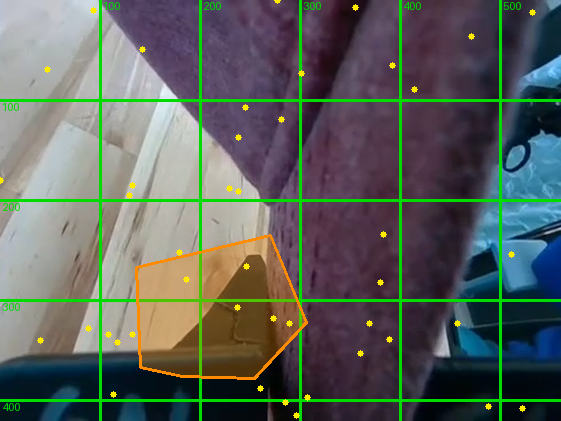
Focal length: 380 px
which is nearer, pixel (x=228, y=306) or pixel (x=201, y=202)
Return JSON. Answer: {"answer": "pixel (x=228, y=306)"}
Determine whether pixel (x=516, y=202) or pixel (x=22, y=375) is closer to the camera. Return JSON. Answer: {"answer": "pixel (x=22, y=375)"}
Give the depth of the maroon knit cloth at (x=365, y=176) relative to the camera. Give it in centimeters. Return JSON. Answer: {"answer_cm": 5.0}
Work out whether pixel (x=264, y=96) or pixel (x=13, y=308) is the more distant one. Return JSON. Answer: {"answer": "pixel (x=13, y=308)"}
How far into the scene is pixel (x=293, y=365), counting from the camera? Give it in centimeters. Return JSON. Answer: {"answer_cm": 6.4}
